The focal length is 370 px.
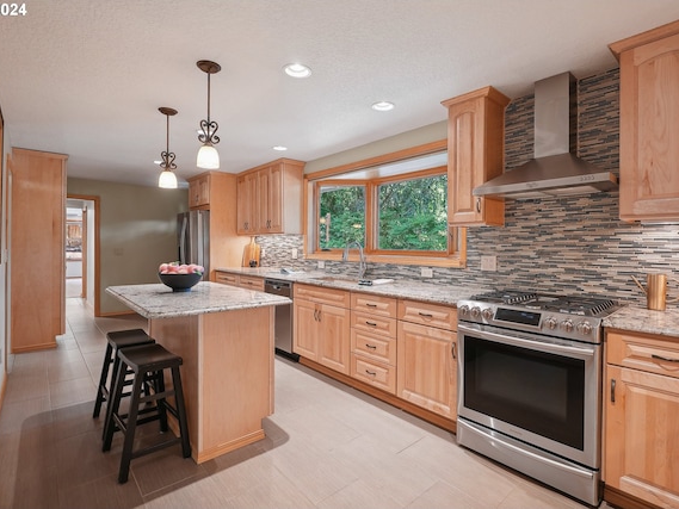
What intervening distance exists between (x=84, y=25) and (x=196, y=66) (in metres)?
0.56

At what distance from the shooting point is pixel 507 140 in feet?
9.08

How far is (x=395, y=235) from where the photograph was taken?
155 inches

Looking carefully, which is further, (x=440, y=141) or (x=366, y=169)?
(x=366, y=169)

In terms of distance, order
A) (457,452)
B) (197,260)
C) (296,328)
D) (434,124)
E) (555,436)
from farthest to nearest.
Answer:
1. (197,260)
2. (296,328)
3. (434,124)
4. (457,452)
5. (555,436)

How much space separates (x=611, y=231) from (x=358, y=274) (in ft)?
7.53

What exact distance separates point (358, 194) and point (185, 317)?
2.55 metres

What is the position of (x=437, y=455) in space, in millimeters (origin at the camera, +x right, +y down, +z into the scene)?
(590, 1211, 2218)

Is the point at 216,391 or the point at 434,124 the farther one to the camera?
the point at 434,124

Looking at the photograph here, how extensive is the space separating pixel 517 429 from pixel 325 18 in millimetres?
2394

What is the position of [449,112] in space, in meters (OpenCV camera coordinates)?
(0.82, -1.06, 2.76)

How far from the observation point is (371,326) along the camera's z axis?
301 cm

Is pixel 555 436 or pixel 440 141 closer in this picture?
pixel 555 436

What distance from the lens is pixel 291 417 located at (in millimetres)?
2708

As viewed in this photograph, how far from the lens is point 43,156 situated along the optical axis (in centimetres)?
456

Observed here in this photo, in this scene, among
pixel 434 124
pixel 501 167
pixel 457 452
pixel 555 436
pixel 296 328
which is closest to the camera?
pixel 555 436

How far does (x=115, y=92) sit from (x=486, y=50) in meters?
2.52

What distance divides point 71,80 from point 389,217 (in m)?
2.86

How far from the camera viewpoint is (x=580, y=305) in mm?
2001

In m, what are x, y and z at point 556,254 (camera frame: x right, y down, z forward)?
(1.49, 0.00, 2.49)

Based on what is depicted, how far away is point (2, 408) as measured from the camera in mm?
2887

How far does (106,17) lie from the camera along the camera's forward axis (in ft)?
6.10

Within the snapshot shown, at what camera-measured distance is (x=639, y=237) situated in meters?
2.15
